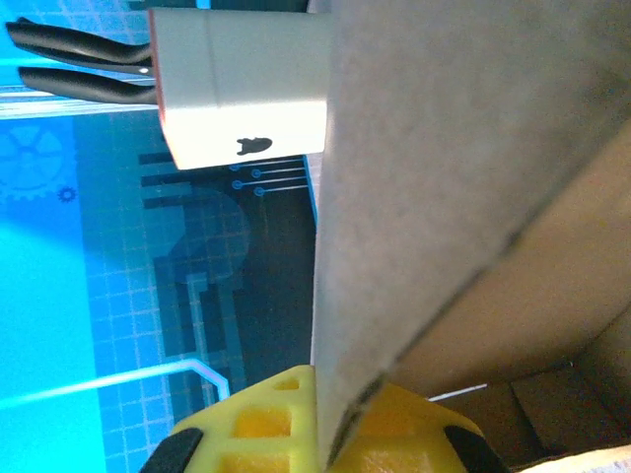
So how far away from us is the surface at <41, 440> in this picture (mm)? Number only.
599
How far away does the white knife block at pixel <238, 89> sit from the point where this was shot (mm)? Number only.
356
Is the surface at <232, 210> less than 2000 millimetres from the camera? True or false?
true
